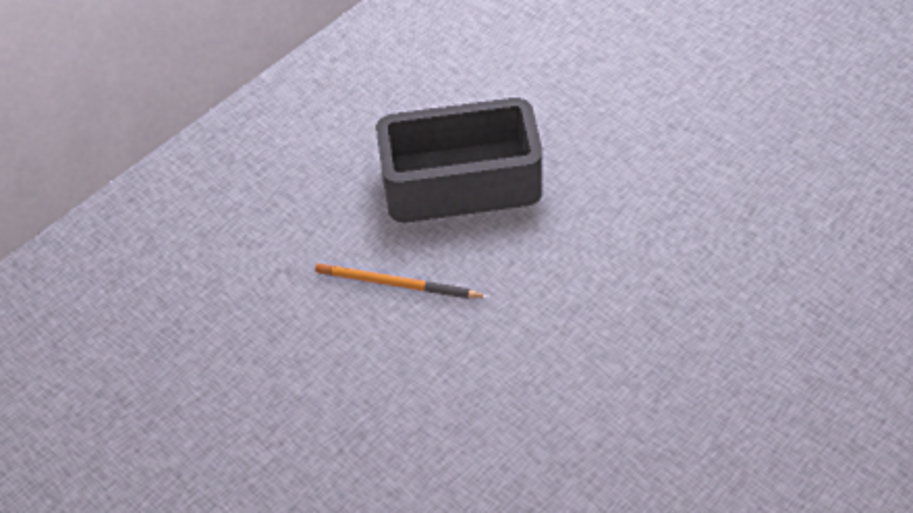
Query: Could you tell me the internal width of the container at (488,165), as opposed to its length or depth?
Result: 0.052 m
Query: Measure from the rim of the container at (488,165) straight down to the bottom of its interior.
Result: 0.038 m
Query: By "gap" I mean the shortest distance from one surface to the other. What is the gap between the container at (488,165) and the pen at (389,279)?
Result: 0.054 m
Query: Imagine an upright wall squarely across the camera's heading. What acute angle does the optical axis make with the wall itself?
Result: 38 deg
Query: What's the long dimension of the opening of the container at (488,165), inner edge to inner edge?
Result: 0.104 m
